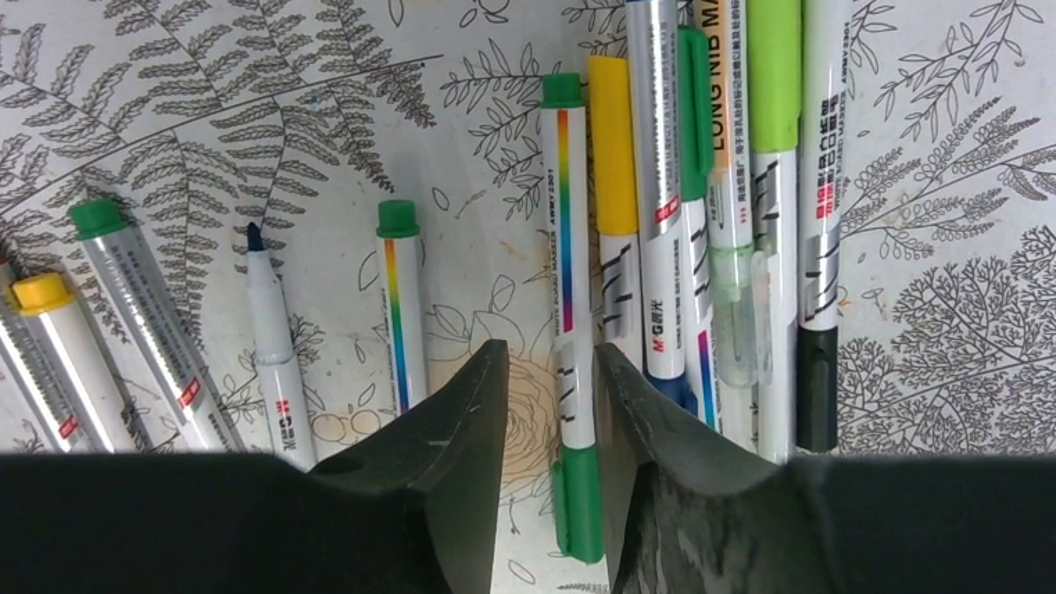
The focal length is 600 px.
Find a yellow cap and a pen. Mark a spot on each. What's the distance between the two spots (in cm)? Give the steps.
Yellow cap: at (615, 192), depth ≈ 14.4 cm
Pen: at (276, 360), depth ≈ 15.3 cm
Difference in the image plane ≈ 9.5 cm
Depth difference = 15.3 - 14.4 = 0.9 cm
Straight-line distance = √(difference in the image plane² + depth difference²) = √(9.5² + 0.9²) = 9.5 cm
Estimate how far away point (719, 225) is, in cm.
15.1
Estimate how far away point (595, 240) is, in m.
0.158
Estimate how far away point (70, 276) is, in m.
0.148
